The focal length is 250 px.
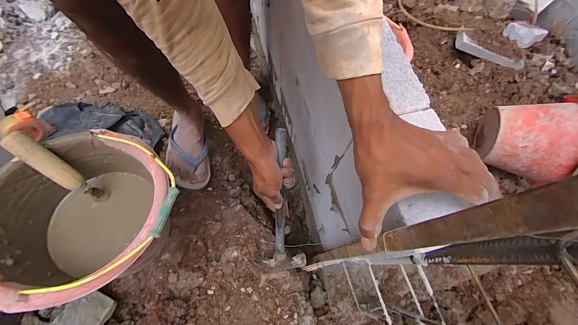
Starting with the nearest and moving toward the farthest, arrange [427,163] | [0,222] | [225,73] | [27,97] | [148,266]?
[427,163] < [225,73] < [0,222] < [148,266] < [27,97]

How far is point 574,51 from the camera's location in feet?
3.36

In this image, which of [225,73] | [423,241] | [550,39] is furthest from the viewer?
[550,39]

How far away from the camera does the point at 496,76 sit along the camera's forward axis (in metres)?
0.99

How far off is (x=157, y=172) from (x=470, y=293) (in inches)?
36.24

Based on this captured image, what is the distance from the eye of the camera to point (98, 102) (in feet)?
2.30

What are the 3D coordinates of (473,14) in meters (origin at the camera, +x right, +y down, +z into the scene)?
(0.719, -0.579, 0.978)

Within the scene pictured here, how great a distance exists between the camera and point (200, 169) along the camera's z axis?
0.65 m

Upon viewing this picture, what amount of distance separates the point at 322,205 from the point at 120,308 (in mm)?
464

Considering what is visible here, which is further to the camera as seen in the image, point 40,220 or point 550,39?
point 550,39

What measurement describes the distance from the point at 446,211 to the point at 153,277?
1.836ft

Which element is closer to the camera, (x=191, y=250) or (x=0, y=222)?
(x=0, y=222)

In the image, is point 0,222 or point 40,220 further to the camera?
point 40,220

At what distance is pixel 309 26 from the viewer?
254 millimetres

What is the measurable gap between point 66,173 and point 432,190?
566 millimetres

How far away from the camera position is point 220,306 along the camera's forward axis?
532 mm

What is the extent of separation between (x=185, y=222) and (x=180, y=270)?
0.345 ft

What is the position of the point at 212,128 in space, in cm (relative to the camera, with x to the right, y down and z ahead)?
(-24.5, -10.9, 79.9)

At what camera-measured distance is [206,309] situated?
1.723 ft

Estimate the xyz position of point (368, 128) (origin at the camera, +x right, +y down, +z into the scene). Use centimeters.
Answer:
(7.8, -3.4, 24.7)

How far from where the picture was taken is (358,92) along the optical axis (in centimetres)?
24.3

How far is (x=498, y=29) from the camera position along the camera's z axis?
38.11 inches

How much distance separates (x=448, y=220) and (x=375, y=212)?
0.10 meters
